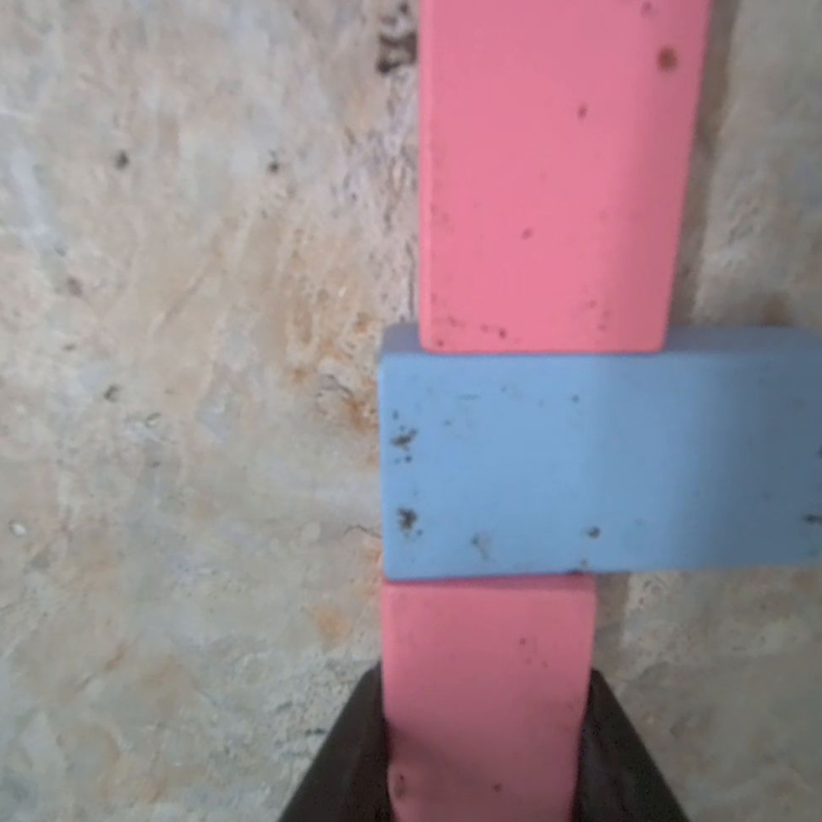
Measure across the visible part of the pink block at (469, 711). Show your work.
Actual size ≈ 2.8 cm
Edges: (384, 714), (586, 709)
Size in the image = sqrt((586 - 384)^2 + (714 - 709)^2) = 202 px
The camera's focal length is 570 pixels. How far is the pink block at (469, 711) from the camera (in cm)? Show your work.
Distance = focal length * actual size / size in the image = 570 * 2.8 / 202 = 7.9 cm
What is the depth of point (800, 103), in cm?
7.5
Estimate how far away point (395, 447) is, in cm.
6.7
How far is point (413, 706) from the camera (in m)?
0.079
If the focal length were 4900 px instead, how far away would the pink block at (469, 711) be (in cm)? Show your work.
Distance = focal length * actual size / size in the image = 4900 * 2.8 / 202 = 67.9 cm
